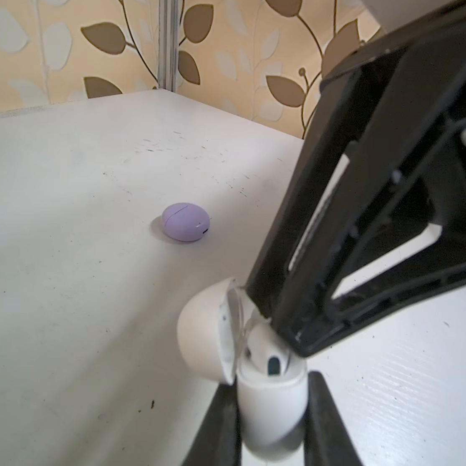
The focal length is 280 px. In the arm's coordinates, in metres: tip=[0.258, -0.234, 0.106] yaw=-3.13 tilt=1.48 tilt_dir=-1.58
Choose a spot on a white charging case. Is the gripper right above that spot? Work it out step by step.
White charging case: pixel (272, 412)
Spot straight below the gripper: (271, 389)
Offset right in the image ≈ -0.003 m
Offset up in the image ≈ -0.016 m
Image right, in the arm's axes = (cos(yaw), sin(yaw)) = (cos(-3.13), sin(-3.13)) = (-1.000, -0.012)
Image up, in the arm's axes = (-sin(yaw), cos(yaw)) = (0.012, -1.000)
Move = offset right * image right + offset up * image up = -0.003 * (-1.000, -0.012) + (-0.016) * (0.012, -1.000) = (0.003, 0.016) m
New position = tip + move = (0.258, -0.234) + (0.003, 0.016) = (0.261, -0.218) m
Length of the move = sqrt(0.003^2 + 0.016^2) = 0.016 m
Lined up (within 0.02 m)? 0.016 < 0.02, so yes
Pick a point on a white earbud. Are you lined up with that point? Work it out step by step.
White earbud: pixel (268, 355)
Spot straight below the gripper: (271, 389)
Offset right in the image ≈ -0.006 m
Offset up in the image ≈ -0.005 m (as if seen from straight overhead; perspective puts the point's pixel above the landing spot)
Image right, in the arm's axes = (cos(yaw), sin(yaw)) = (cos(-3.13), sin(-3.13)) = (-1.000, -0.012)
Image up, in the arm's axes = (-sin(yaw), cos(yaw)) = (0.012, -1.000)
Move = offset right * image right + offset up * image up = -0.006 * (-1.000, -0.012) + (-0.005) * (0.012, -1.000) = (0.006, 0.005) m
New position = tip + move = (0.258, -0.234) + (0.006, 0.005) = (0.264, -0.229) m
Length of the move = sqrt(0.006^2 + 0.005^2) = 0.008 m
Lined up (within 0.02 m)? 0.008 < 0.02, so yes
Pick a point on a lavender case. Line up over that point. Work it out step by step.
Lavender case: pixel (185, 228)
Spot straight below the gripper: (271, 389)
Offset right in the image ≈ -0.074 m
Offset up in the image ≈ 0.186 m
Image right, in the arm's axes = (cos(yaw), sin(yaw)) = (cos(-3.13), sin(-3.13)) = (-1.000, -0.012)
Image up, in the arm's axes = (-sin(yaw), cos(yaw)) = (0.012, -1.000)
Move = offset right * image right + offset up * image up = -0.074 * (-1.000, -0.012) + 0.186 * (0.012, -1.000) = (0.076, -0.185) m
New position = tip + move = (0.258, -0.234) + (0.076, -0.185) = (0.334, -0.419) m
Length of the move = sqrt(0.076^2 + (-0.185)^2) = 0.200 m
Lined up already (within 0.02 m)? 0.200 >= 0.02, so no
